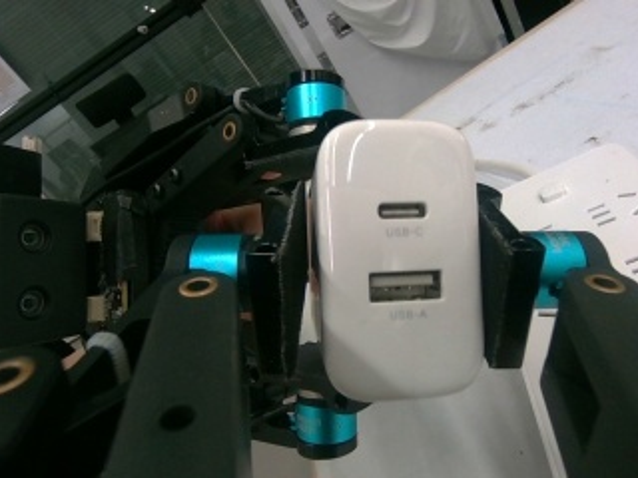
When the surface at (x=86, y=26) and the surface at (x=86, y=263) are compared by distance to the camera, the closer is the surface at (x=86, y=263).
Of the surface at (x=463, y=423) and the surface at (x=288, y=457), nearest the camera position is the surface at (x=463, y=423).
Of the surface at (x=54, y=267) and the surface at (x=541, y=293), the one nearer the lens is the surface at (x=541, y=293).
